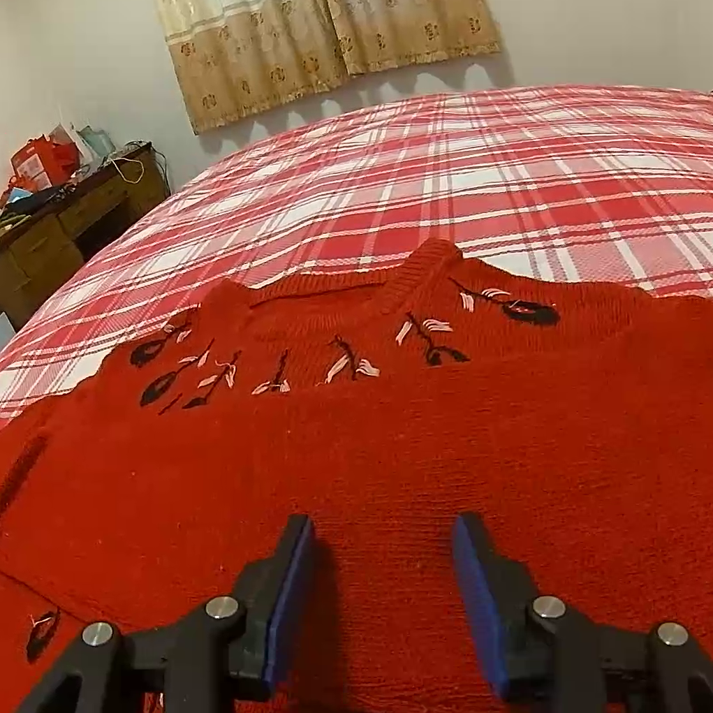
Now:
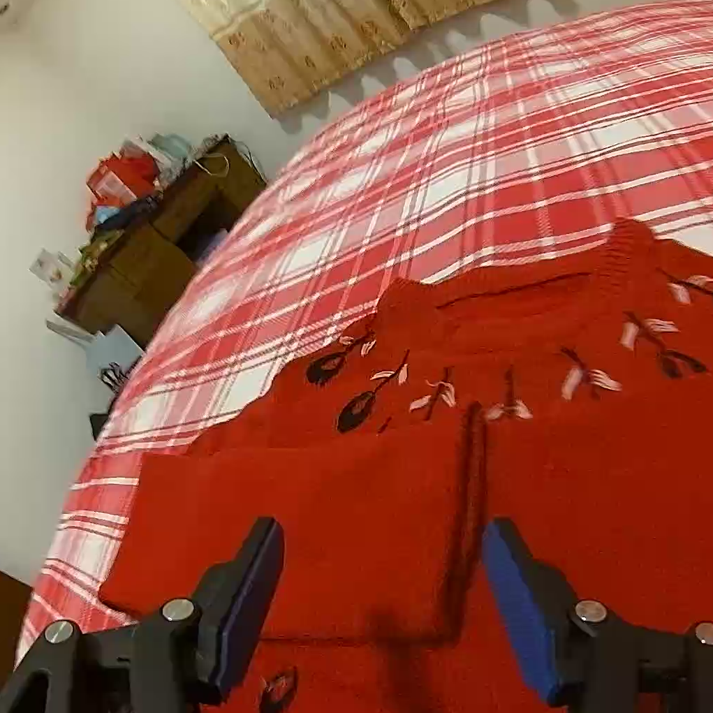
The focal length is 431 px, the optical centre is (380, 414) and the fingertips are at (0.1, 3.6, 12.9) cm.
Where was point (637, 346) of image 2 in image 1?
[407, 341]
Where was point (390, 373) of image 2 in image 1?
[194, 358]
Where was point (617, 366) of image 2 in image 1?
[382, 356]
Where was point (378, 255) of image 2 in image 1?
[225, 263]
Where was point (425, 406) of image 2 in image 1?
[210, 383]
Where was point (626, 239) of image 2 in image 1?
[427, 254]
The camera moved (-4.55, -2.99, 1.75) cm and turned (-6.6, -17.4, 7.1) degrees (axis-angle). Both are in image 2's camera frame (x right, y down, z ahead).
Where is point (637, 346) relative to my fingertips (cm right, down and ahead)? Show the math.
In image 1: (407, 341)
Lens distortion: too large to triangulate
Depth by eye ≈ 15.5 cm
Right of the camera ≈ 10.8 cm
Down from the camera ≈ -2.8 cm
From the fingertips = (right, down, depth) − fingertips = (10.8, -2.8, 15.5) − (0.1, 3.6, 12.9) = (10.7, -6.4, 2.6) cm
Would the fingertips close on that exact spot? no
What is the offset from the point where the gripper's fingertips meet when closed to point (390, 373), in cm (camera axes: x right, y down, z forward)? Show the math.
In image 1: (194, 358)
Lens distortion: too large to triangulate
Depth by eye ≈ 23.4 cm
Right of the camera = (x − centre x) × depth / focal length = (390 − 380) × 23.4 / 431 = 0.5 cm
Down from the camera = (y − centre y) × depth / focal length = (373 − 414) × 23.4 / 431 = -2.2 cm
From the fingertips = (right, down, depth) − fingertips = (0.5, -2.2, 23.4) − (0.1, 3.6, 12.9) = (0.4, -5.8, 10.5) cm
Would the fingertips close on that exact spot? no
